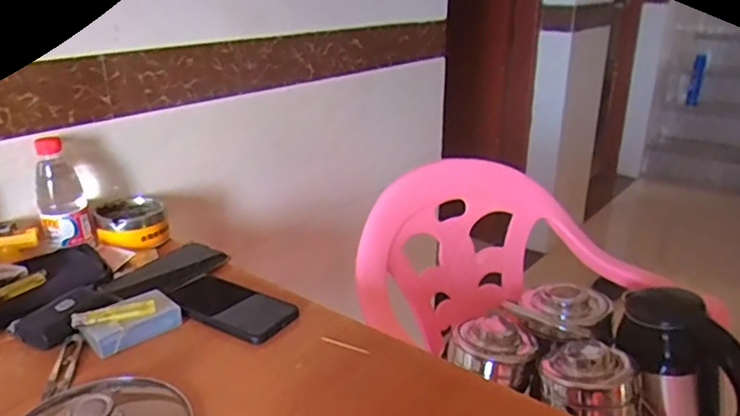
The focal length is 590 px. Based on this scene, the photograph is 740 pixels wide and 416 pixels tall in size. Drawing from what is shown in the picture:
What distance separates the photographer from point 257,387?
57.9 cm

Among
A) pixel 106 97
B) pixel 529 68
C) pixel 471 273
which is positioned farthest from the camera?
pixel 529 68

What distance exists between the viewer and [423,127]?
1.477 meters

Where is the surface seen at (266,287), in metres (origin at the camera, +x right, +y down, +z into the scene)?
(-0.131, 0.100, 0.740)

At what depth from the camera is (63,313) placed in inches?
25.33

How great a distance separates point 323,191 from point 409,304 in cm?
48.9

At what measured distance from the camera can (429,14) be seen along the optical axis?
140.1cm

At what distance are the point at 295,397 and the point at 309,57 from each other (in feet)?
2.400

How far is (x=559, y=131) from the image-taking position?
8.204 ft

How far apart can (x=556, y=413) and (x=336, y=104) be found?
33.01 inches

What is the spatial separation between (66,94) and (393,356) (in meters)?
0.569

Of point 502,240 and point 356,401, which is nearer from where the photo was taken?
point 356,401

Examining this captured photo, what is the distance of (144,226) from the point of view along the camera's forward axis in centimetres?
85.9

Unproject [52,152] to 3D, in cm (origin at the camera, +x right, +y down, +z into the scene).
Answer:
(-42.1, -7.4, 77.8)

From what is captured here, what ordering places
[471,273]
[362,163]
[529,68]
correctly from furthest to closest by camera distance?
1. [529,68]
2. [362,163]
3. [471,273]

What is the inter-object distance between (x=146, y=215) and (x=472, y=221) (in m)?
0.558

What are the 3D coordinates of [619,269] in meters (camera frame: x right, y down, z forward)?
(0.442, 0.109, 1.040)

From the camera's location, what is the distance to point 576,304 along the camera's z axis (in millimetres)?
934

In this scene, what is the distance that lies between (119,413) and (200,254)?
33.8cm

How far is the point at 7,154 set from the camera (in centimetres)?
77.6

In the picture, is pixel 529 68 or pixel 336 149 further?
pixel 529 68

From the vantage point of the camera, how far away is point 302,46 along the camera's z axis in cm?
109.6

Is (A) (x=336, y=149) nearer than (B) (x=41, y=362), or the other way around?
(B) (x=41, y=362)
